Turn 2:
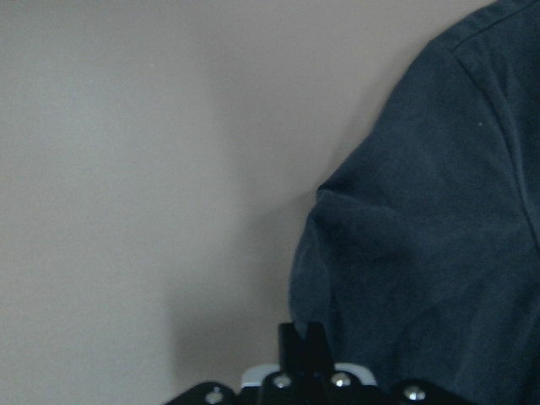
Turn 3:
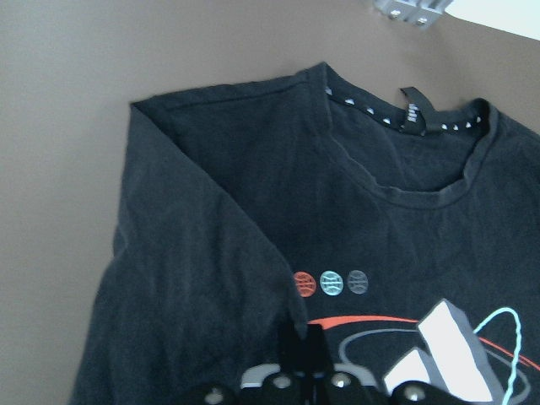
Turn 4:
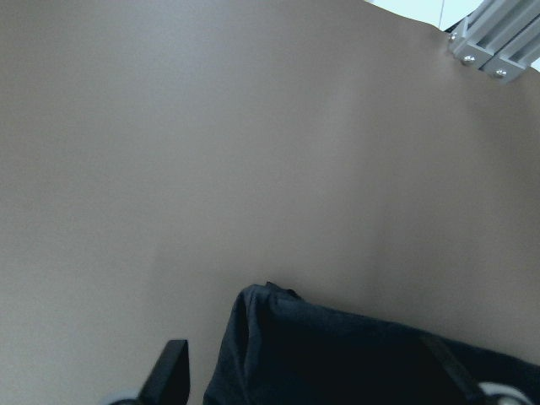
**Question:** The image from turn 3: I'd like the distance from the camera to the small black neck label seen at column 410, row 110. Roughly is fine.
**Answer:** The distance between the lens and the small black neck label seen at column 410, row 110 is 35 cm.

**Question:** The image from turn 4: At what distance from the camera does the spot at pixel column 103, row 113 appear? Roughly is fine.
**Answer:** Seen from the camera, the spot at pixel column 103, row 113 lies at a depth of 29 cm.

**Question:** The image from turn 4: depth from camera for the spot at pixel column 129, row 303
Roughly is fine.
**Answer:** The spot at pixel column 129, row 303 lies at roughly 25 cm from the camera.

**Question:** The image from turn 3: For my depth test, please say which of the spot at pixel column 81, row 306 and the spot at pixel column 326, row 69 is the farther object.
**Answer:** Depth comparison of the spot at pixel column 81, row 306 and the spot at pixel column 326, row 69: the farther is the spot at pixel column 326, row 69.

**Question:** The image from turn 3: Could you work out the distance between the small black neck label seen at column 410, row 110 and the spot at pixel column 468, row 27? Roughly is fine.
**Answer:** Going straight from the small black neck label seen at column 410, row 110 to the spot at pixel column 468, row 27 covers 16 cm.

